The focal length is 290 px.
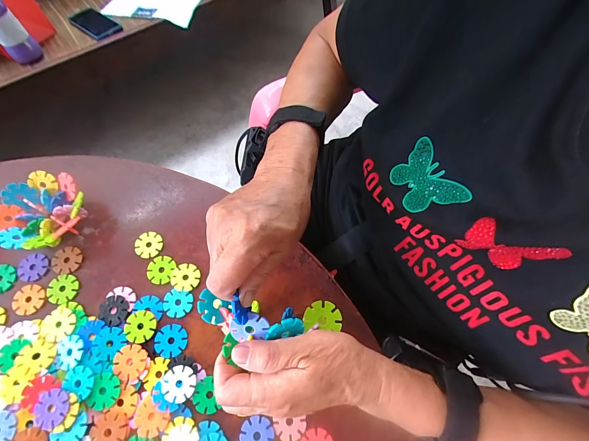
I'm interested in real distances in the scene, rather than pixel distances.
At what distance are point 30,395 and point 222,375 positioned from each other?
0.203 meters

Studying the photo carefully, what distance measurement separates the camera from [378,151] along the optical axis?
251mm

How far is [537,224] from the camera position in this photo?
0.580ft

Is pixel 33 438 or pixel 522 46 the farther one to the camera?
pixel 33 438

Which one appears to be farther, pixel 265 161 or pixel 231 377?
pixel 265 161

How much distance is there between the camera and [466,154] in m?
0.203

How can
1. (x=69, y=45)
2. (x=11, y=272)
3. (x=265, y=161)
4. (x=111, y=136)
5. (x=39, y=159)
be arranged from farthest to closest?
(x=111, y=136)
(x=69, y=45)
(x=39, y=159)
(x=11, y=272)
(x=265, y=161)

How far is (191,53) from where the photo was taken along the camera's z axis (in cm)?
87.8

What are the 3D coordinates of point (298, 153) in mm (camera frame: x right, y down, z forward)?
(3, -57, 244)

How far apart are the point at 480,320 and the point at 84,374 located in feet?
1.189

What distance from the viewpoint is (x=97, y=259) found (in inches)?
12.83

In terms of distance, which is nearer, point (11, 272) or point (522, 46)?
point (522, 46)

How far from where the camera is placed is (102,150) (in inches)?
35.72

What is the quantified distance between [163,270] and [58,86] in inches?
28.28

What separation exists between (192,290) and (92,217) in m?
0.164

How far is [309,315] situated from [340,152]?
0.257 m

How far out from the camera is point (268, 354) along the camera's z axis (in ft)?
0.658

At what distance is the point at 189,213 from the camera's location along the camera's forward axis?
0.349 metres

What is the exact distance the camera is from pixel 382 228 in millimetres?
284

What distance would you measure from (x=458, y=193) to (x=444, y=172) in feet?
0.061

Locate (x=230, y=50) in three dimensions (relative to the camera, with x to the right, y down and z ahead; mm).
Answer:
(-223, -592, 984)

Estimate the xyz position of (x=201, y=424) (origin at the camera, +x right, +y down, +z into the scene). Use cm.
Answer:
(-9.0, 19.6, 27.3)

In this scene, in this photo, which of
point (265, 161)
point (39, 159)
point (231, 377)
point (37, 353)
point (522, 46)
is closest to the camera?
point (522, 46)
